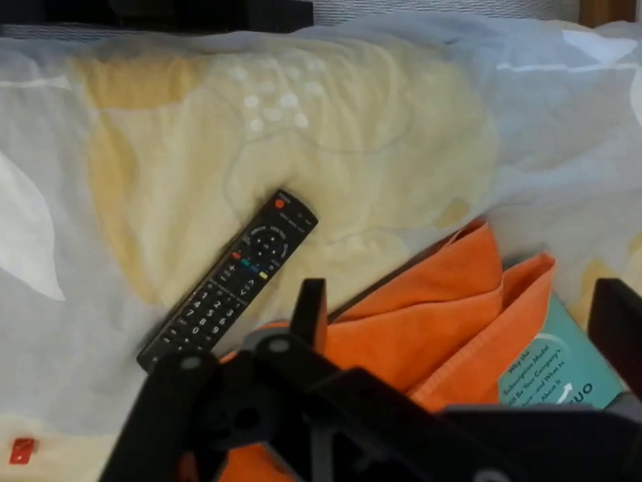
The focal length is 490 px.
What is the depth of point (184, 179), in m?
0.444
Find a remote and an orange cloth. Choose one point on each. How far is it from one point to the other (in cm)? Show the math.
Remote: pixel (202, 316), depth ≈ 44.9 cm
Orange cloth: pixel (437, 332), depth ≈ 49.7 cm
Difference across the image ≈ 22.3 cm
Depth difference = 49.7 - 44.9 = 4.8 cm
Distance = √(difference across the image² + depth difference²) = √(22.3² + 4.8²) = 22.8 cm
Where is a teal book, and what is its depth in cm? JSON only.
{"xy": [560, 372], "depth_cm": 57.4}
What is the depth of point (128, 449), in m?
0.084
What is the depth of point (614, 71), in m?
0.545
